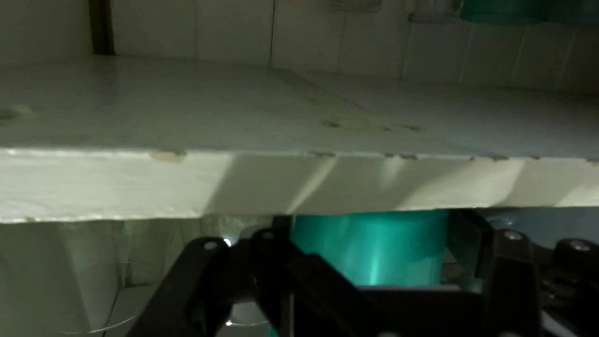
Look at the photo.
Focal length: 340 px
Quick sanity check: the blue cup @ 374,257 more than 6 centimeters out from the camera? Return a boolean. True
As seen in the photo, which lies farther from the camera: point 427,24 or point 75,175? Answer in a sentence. Given point 427,24 and point 75,175, the farther one from the lens is point 427,24.
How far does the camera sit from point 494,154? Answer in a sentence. From where the picture was taken, point 494,154 is about 12.4 centimeters away.
